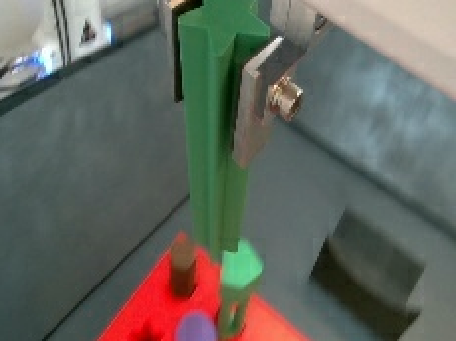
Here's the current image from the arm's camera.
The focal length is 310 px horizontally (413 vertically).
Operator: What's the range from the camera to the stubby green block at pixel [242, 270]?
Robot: It's 0.287 m away.
